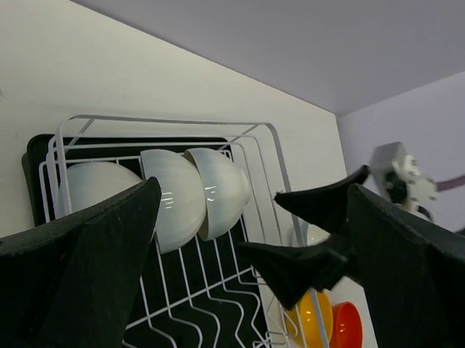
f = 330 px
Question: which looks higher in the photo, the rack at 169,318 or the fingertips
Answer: the fingertips

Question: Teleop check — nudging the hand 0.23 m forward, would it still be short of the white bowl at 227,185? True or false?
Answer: false

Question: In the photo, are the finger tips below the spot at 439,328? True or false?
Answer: false

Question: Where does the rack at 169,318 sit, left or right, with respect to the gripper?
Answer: left

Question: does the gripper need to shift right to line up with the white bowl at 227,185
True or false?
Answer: false

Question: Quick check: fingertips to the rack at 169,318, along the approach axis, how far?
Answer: 9 mm

